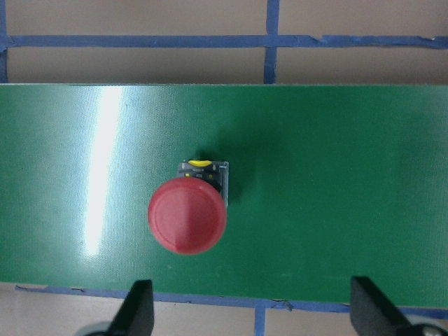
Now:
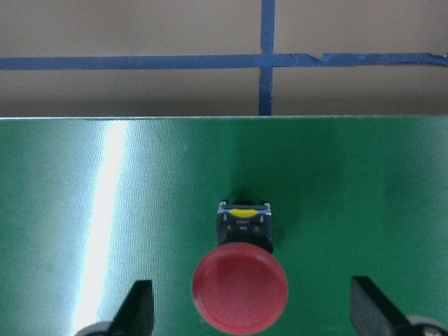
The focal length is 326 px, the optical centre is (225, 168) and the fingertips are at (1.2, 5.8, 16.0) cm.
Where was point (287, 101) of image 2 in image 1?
[289, 78]
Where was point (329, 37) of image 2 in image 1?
[328, 20]
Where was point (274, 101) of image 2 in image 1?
[278, 78]
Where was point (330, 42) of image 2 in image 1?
[329, 25]
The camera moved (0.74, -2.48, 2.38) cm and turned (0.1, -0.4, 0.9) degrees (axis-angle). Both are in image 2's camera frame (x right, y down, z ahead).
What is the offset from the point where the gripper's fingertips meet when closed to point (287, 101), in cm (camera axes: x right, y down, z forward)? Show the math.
Match in image 1: (289, 78)
Lens distortion: small
Without the rotation = (289, 78) rotated by (-0.1, 0.4, -0.9) degrees = (290, 77)
Disparity in y = 77 − 101 = -24 px
Pixels from centre = 77 − 168 = -91 px
Depth = (focal length × move down − pixels from centre × move ahead) ÷ disparity = (326 × (-2.48) − (-91) × 2.38) ÷ (-24) = (-808.48 − (-216.58)) ÷ (-24) = -591.9 ÷ (-24) = 24.7 cm
Right of the camera = (x − centre x) × depth ÷ focal length = (287 − 225) × 24.7 ÷ 326 = 4.7 cm
Down from the camera = (y − centre y) × depth ÷ focal length = (101 − 168) × 24.7 ÷ 326 = -5.1 cm
Offset = (right, down, depth) − fingertips = (4.7, -5.1, 24.7) − (1.2, 5.8, 16.0) = (3.5, -10.9, 8.7) cm
Between the fingers? no
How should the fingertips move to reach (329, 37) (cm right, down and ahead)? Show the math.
Match in image 1: (328, 20)
Lens distortion: small
Without the rotation = (328, 20) rotated by (-0.1, 0.4, -0.9) degrees = (328, 19)
Disparity in y = 19 − 37 = -18 px
Pixels from centre = 19 − 168 = -149 px
Depth = (focal length × move down − pixels from centre × move ahead) ÷ disparity = (326 × (-2.48) − (-149) × 2.38) ÷ (-18) = (-808.48 − (-354.62)) ÷ (-18) = -453.86 ÷ (-18) = 25.2 cm
Right of the camera = (x − centre x) × depth ÷ focal length = (329 − 225) × 25.2 ÷ 326 = 8.0 cm
Down from the camera = (y − centre y) × depth ÷ focal length = (37 − 168) × 25.2 ÷ 326 = -10.1 cm
Offset = (right, down, depth) − fingertips = (8.0, -10.1, 25.2) − (1.2, 5.8, 16.0) = (6.8, -15.9, 9.2) cm
Between the fingers? no
